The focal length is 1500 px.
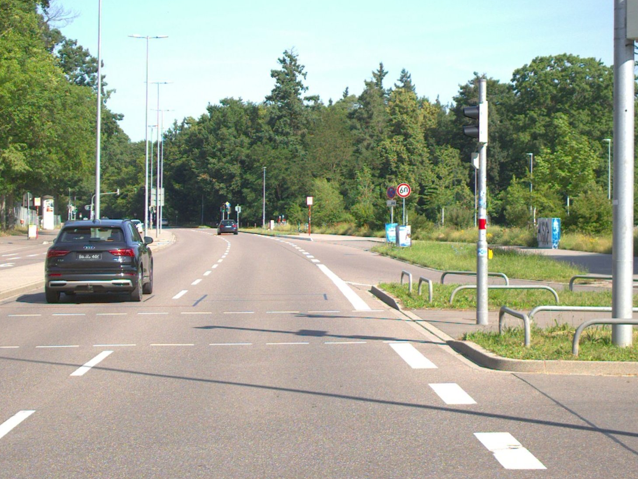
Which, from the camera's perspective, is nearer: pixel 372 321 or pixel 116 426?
pixel 116 426

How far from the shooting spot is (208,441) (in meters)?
10.2

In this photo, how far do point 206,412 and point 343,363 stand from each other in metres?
4.32

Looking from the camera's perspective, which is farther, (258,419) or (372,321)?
(372,321)

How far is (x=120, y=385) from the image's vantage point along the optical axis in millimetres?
13548

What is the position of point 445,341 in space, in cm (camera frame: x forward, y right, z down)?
(1857, 157, 125)

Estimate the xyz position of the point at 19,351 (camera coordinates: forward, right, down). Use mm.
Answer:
(17530, -3504, 1304)

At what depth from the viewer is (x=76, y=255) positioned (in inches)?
1065

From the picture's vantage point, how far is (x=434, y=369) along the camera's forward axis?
14.8 metres

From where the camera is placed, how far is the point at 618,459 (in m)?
9.37

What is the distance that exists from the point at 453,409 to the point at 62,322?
11.9 m

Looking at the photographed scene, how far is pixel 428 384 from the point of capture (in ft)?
44.3

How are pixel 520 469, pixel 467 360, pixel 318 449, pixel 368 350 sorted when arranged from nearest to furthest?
pixel 520 469 < pixel 318 449 < pixel 467 360 < pixel 368 350

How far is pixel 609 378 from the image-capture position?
46.3 feet

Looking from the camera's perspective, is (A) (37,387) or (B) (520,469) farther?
(A) (37,387)

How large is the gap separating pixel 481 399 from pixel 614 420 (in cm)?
137

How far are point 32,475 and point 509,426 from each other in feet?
11.9

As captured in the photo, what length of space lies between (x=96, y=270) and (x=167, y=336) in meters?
7.67

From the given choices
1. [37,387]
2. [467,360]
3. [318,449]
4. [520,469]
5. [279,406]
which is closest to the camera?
[520,469]

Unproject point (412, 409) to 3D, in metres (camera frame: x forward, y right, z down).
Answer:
(11.70, 0.73, 1.32)

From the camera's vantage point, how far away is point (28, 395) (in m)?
12.8

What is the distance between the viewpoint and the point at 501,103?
835 inches

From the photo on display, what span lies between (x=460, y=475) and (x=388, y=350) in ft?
27.7
